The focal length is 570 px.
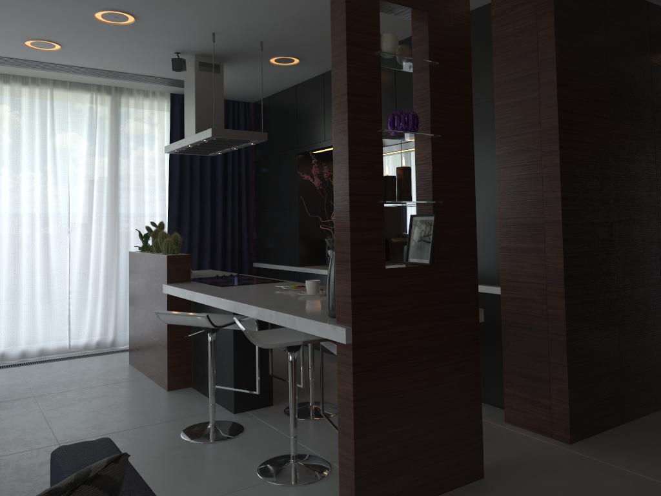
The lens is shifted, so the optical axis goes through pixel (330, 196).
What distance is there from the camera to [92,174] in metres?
5.45

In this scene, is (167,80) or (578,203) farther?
(167,80)

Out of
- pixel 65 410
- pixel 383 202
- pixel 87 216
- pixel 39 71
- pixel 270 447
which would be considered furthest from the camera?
pixel 87 216

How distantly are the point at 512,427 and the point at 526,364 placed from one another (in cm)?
37

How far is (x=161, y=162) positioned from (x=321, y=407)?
3.67 metres

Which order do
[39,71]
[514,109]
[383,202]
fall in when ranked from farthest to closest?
[39,71], [514,109], [383,202]

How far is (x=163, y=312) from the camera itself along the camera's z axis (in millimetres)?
3099

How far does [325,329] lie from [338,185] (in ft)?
1.93

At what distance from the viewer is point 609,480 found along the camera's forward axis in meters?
2.54

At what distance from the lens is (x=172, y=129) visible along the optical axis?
593 centimetres

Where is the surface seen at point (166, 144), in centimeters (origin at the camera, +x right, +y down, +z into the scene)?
(-171, -55, 594)

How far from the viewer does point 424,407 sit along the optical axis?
241 cm

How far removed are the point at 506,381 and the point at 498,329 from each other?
1.10 feet

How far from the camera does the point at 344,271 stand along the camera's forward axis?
227 centimetres

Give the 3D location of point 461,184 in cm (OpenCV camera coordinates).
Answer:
(60, -6, 261)

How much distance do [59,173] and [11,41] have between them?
1.50m

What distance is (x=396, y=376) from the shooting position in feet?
7.66

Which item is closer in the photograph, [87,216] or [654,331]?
[654,331]

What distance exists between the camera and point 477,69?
369 cm

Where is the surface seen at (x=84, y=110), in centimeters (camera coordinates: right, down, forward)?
(-238, -84, 551)

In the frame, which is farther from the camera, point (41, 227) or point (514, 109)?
point (41, 227)

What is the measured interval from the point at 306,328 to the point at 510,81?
1.89m

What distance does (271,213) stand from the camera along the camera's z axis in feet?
19.7
